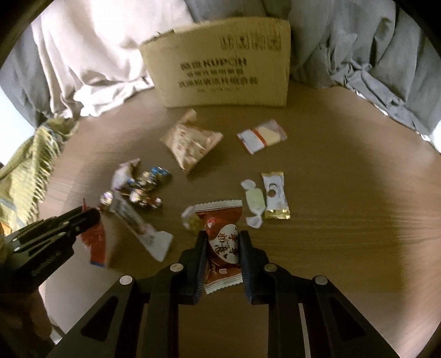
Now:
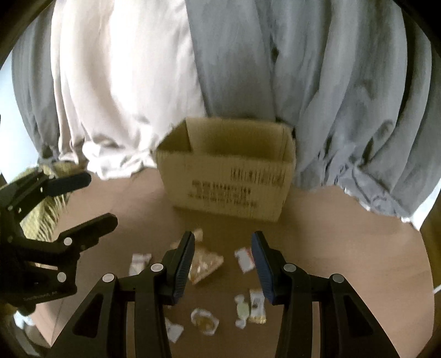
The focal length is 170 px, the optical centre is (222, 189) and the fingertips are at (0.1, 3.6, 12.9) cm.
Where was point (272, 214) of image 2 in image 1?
[277, 93]
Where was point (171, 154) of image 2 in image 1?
[156, 40]
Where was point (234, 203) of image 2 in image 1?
[230, 82]
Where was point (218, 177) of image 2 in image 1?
[207, 50]
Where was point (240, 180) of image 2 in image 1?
[232, 49]
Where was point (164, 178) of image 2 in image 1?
[153, 73]
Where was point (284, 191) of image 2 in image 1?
[284, 55]
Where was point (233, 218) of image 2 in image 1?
[233, 106]
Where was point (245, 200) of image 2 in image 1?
[242, 75]
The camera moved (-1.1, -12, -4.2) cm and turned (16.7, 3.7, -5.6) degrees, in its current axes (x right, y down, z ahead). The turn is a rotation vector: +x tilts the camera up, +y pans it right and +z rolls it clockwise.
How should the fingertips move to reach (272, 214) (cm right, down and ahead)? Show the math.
In image 1: (277, 93)
Lens distortion: too large to triangulate
Depth by eye ≈ 31.1 cm
Right of the camera ≈ 9.5 cm
Down from the camera ≈ 4.9 cm
Offset = (right, down, depth) - fingertips = (9.5, 4.9, 31.1) - (0.1, 3.6, 12.9) = (9.4, 1.3, 18.2) cm
If I closed now, would that point be between the fingertips? no
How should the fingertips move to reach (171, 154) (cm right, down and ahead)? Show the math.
In image 1: (156, 40)
Lens distortion: too large to triangulate
Depth by eye ≈ 25.8 cm
Right of the camera ≈ -8.1 cm
Down from the camera ≈ -5.6 cm
Offset = (right, down, depth) - fingertips = (-8.1, -5.6, 25.8) - (0.1, 3.6, 12.9) = (-8.2, -9.2, 12.9) cm
If I closed now, would that point be between the fingertips? no
